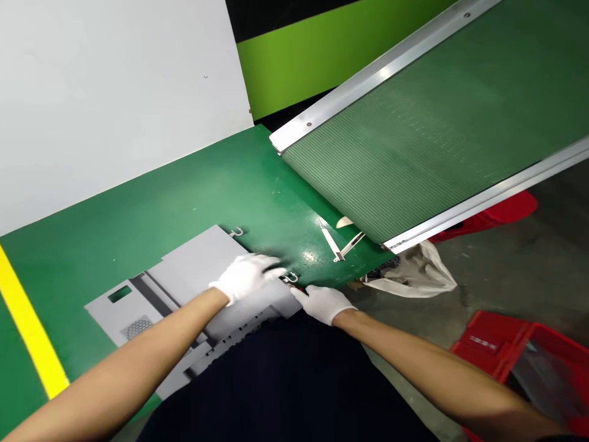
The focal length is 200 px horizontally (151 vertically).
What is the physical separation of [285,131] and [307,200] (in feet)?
0.830

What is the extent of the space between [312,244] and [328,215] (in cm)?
12.7

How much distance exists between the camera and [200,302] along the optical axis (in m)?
0.324

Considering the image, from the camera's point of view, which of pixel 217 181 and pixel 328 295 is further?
pixel 217 181

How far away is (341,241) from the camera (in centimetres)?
56.8

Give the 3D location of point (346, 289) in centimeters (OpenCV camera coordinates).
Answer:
(32.9, 58.4, 125.9)

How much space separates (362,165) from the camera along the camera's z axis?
1.606ft

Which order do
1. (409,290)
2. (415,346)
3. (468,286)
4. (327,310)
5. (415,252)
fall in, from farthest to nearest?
(468,286), (415,252), (409,290), (327,310), (415,346)

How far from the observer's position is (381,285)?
728 mm

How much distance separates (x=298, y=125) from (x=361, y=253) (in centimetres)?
48.4

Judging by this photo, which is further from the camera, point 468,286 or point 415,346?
point 468,286

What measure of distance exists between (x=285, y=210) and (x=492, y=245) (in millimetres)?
1736

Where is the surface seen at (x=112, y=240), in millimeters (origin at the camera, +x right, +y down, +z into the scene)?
(-542, 77, 561)

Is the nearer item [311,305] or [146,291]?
[311,305]

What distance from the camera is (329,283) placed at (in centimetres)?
53.4

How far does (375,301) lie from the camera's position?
1.262m

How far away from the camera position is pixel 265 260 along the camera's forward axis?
417 millimetres

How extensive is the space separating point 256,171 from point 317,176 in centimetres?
22.1

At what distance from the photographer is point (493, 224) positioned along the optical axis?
0.997 metres

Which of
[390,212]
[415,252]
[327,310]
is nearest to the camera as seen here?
[327,310]

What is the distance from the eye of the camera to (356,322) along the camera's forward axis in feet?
1.229

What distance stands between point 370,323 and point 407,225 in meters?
0.282

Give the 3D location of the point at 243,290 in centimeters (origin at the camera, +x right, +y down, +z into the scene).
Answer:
(-9.4, 17.1, 35.4)
